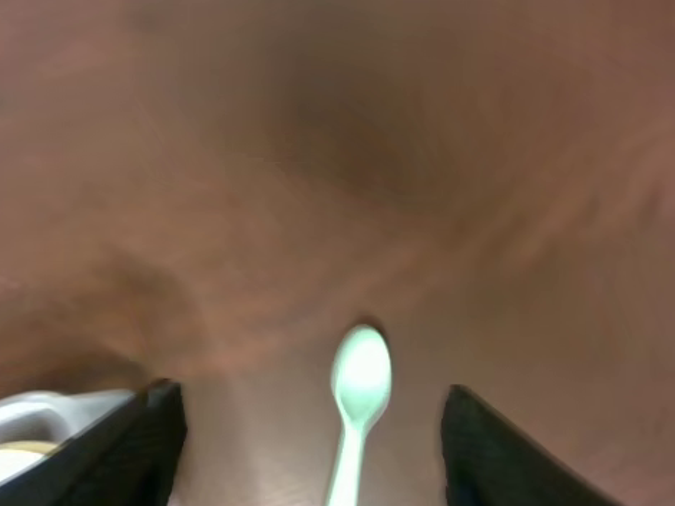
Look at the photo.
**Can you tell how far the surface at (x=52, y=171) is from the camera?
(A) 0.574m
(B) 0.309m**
B

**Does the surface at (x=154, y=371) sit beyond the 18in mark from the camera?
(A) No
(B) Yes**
A

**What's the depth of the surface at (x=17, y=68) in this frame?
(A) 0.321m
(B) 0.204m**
A

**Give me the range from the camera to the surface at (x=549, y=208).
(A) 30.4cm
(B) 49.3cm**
A

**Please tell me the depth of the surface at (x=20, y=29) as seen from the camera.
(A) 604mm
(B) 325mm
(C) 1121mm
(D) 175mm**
B

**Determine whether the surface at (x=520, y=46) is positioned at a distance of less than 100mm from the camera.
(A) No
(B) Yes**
A

